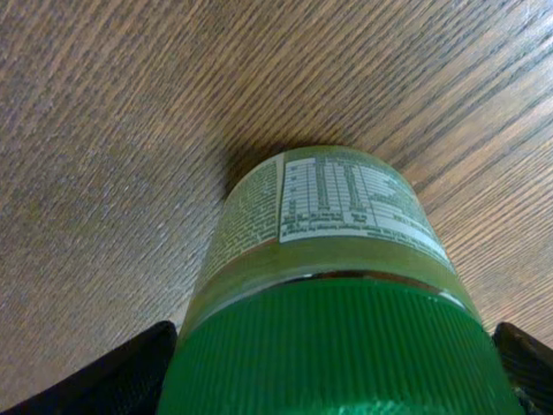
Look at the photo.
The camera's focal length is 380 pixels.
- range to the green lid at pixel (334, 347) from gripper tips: 1.8 inches
